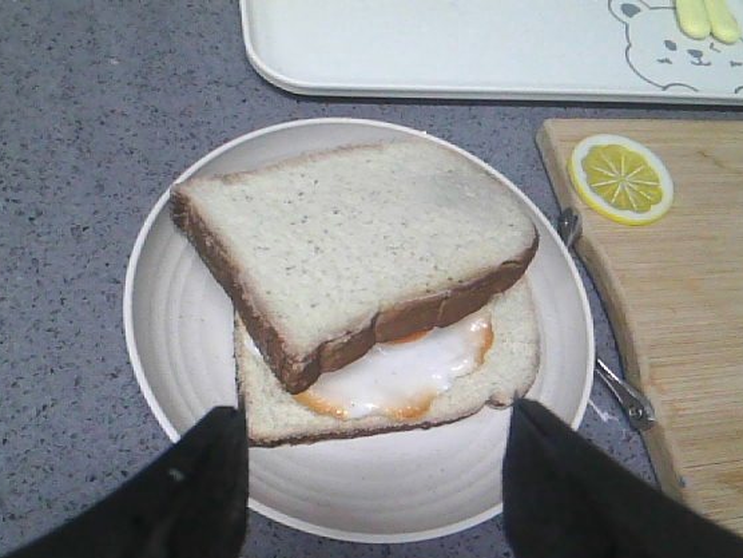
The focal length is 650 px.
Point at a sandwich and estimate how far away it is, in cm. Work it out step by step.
Position in the image: (370, 261)
Opposite edges: (235, 317), (532, 257)
Apparent size = √((532 − 235)² + (317 − 257)²) = 303 px
True size ≈ 13.0 cm
Distance from the camera = focal length × true size / apparent size = 650 × 13.0 / 303 = 27.9 cm
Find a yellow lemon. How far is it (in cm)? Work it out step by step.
Position in the image: (618, 174)
Opposite edges: (571, 154), (671, 204)
Apparent size = √((671 − 571)² + (204 − 154)²) = 112 px
True size ≈ 5.9 cm
Distance from the camera = focal length × true size / apparent size = 650 × 5.9 / 112 = 34.2 cm
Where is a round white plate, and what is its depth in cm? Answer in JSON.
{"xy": [416, 485], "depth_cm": 26.3}
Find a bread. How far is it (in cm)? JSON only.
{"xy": [341, 250], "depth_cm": 26.2}
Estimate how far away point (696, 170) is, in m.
0.377
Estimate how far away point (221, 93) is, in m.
0.357
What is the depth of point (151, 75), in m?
0.354
